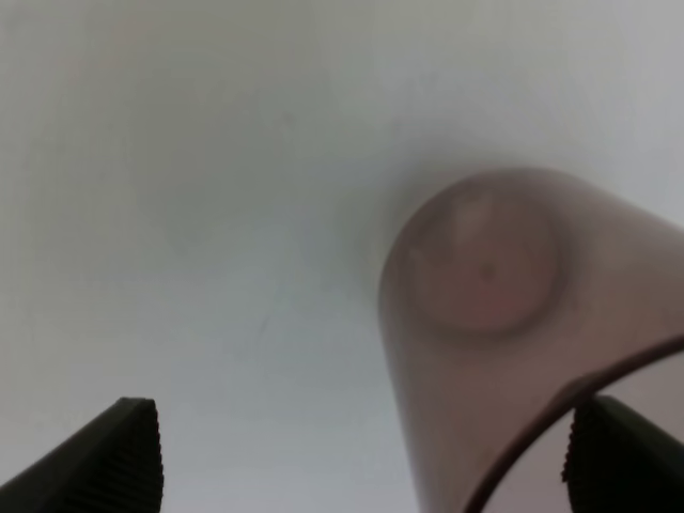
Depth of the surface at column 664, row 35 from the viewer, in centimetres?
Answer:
Around 15.4 cm
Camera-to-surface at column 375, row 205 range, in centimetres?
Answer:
Around 16.0 cm
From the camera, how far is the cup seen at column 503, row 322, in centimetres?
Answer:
Around 17.5 cm
